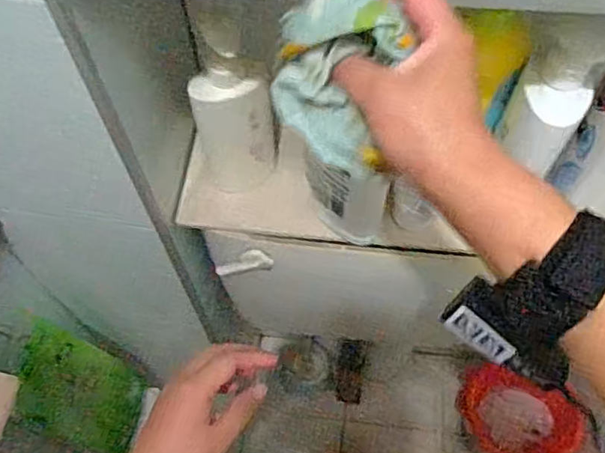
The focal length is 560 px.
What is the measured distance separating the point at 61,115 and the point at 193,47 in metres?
0.302

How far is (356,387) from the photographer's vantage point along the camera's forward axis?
1436 mm

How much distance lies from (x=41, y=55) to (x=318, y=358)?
981 millimetres

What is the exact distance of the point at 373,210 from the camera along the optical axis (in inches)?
23.78

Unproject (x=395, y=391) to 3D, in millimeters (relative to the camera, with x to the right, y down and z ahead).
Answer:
(236, 426, 1428)

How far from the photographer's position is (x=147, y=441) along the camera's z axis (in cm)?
38.5

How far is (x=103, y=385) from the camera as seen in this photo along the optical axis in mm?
914

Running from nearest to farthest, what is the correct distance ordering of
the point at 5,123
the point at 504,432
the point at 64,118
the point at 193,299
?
the point at 5,123
the point at 64,118
the point at 193,299
the point at 504,432

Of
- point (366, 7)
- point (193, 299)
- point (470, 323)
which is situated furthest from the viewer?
point (193, 299)

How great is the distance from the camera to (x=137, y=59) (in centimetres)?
49.6

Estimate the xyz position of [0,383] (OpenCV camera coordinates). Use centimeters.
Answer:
(-31.1, 16.2, 56.0)

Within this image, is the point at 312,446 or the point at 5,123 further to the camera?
the point at 312,446

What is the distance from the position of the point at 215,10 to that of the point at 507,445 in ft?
4.013

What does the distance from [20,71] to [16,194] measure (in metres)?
0.155

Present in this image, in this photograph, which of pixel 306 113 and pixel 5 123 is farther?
pixel 5 123

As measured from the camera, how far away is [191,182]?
69.2 cm

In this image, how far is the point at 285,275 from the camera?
1.370 metres

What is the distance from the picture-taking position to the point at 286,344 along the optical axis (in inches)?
55.60

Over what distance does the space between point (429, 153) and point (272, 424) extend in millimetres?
1254

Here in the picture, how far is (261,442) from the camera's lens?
1393 mm

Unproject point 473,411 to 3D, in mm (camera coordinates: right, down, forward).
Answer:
(417, 456, 1373)

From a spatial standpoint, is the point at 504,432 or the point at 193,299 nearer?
the point at 193,299

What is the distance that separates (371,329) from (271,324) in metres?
0.257
